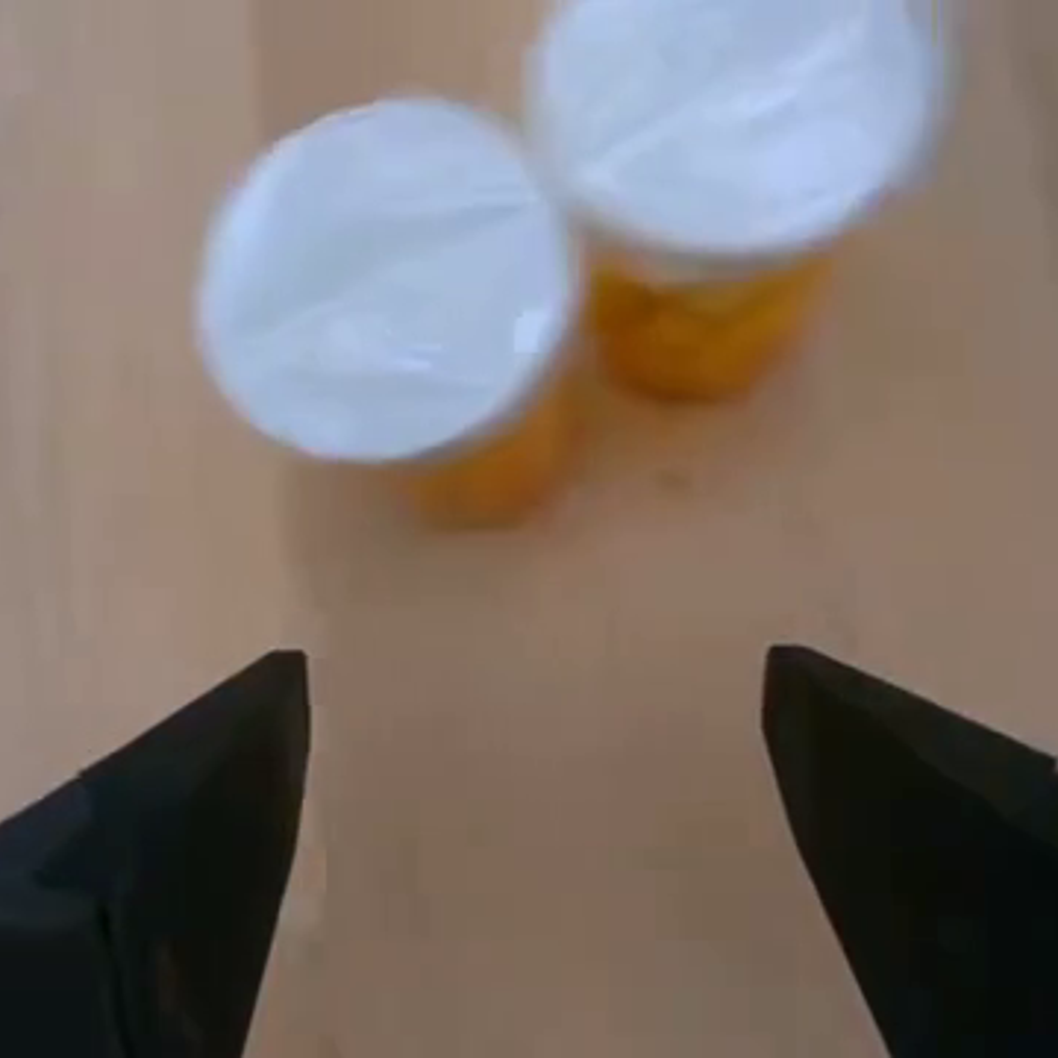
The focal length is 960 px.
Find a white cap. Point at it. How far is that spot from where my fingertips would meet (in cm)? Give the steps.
Where the fingertips would meet: at (553, 694), depth ≈ 10.9 cm
White cap: at (392, 260), depth ≈ 10.6 cm
Forward = object depth - fingertip depth = 10.6 - 10.9 = -0.3 cm
Right of the fingertips ≈ -1.8 cm
Down from the fingertips ≈ -4.9 cm
Straight-line distance = √(forward² + right² + down²) = √((-0.3)² + (-1.8)² + (-4.9)²) = 5.2 cm
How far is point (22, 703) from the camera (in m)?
0.177
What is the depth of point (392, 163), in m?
0.108
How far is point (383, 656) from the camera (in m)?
0.168
